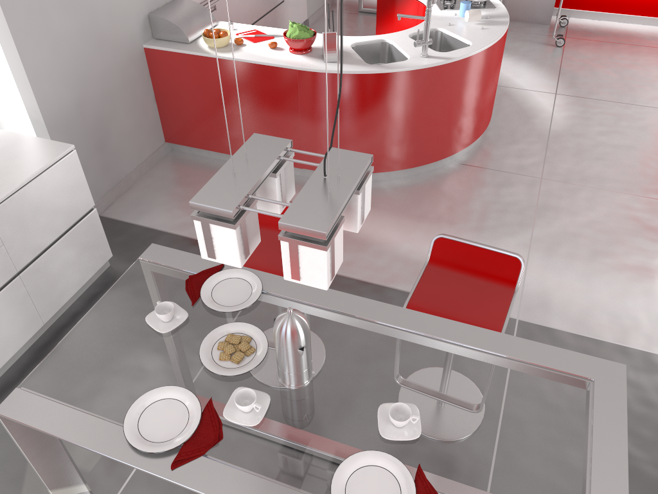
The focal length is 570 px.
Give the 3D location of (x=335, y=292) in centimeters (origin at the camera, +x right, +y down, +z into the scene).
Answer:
(2, 16, 198)

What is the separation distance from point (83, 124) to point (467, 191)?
8.77 feet

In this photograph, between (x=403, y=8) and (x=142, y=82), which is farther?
(x=403, y=8)

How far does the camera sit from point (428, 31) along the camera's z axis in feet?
12.2

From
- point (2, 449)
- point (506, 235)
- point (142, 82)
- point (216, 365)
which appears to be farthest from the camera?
point (142, 82)

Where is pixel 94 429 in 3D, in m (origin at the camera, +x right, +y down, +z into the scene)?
(-0.65, 0.51, 1.59)

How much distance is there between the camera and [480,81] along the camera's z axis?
4.13 meters

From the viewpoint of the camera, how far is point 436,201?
13.4 feet

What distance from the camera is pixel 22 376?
296 cm

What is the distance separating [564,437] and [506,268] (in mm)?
921

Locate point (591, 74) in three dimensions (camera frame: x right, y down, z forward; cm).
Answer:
(260, -170, 564)

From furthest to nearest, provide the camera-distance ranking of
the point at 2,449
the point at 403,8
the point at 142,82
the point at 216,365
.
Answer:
the point at 403,8, the point at 142,82, the point at 2,449, the point at 216,365

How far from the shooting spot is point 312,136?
404 cm

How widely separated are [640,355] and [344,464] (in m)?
2.21

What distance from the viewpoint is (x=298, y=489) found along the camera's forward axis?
145 centimetres

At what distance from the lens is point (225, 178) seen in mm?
1226

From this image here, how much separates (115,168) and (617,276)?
135 inches

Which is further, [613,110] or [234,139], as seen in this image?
[613,110]

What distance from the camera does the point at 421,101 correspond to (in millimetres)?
3900

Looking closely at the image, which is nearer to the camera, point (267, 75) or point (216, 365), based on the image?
point (216, 365)

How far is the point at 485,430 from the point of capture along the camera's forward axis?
5.15 ft

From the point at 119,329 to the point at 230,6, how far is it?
157 inches

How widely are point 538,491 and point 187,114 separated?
145 inches
